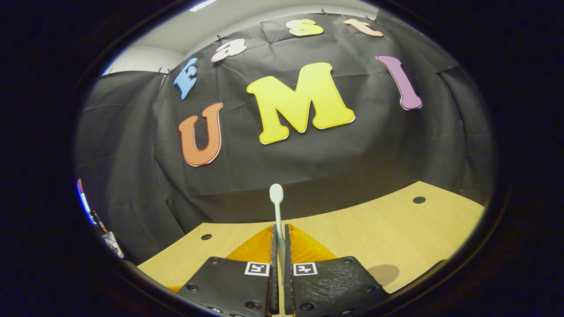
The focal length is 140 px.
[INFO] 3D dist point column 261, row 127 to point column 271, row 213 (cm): 41
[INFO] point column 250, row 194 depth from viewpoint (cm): 56
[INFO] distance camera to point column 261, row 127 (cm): 54
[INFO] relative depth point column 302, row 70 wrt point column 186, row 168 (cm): -16
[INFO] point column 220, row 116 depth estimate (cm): 57
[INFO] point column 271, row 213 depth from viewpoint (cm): 56
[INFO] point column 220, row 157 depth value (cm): 58
